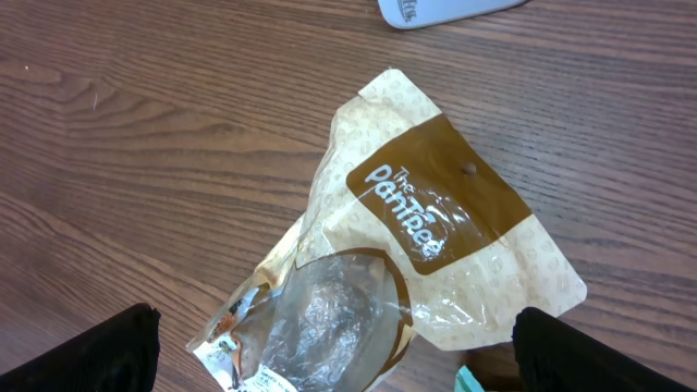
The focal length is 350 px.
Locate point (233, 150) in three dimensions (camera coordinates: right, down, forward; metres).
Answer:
(-0.082, -0.032, 0.259)

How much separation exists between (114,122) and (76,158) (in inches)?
2.02

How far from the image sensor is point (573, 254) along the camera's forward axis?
0.635 ft

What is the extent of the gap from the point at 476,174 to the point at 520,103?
64 mm

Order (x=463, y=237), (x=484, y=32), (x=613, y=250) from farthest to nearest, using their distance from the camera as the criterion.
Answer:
(x=484, y=32) → (x=613, y=250) → (x=463, y=237)

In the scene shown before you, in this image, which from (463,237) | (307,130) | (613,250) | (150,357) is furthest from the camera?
(307,130)

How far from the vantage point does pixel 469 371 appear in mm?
207

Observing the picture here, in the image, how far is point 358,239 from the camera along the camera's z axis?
178 millimetres

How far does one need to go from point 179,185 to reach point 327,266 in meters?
0.156

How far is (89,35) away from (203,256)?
222mm

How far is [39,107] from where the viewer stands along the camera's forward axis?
32.0 centimetres

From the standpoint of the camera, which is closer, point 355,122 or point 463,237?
point 463,237

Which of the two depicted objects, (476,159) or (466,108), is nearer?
(476,159)

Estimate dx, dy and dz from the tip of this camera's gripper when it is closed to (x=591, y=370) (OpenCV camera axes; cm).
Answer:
(4.8, -0.1, -2.7)

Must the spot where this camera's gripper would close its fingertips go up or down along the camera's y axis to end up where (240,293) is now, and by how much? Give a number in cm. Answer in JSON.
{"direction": "down", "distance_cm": 3.0}

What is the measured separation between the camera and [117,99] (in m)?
0.293

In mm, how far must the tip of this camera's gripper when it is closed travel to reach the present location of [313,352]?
107

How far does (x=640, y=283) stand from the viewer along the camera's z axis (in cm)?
18.4

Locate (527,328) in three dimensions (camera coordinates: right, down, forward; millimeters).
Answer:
(46, 34, 89)

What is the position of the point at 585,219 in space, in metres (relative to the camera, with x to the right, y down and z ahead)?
(0.132, 0.014, 0.192)

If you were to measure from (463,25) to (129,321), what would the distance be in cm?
22.4

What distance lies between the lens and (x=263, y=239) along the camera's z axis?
250 mm

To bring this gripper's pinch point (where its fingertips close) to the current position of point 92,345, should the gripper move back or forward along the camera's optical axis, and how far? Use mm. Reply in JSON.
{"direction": "back", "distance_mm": 25}

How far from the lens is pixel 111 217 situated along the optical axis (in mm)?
291

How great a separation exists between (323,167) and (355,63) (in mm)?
83

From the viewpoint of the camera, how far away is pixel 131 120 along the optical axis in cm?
28.8

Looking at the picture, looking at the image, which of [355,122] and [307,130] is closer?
[355,122]
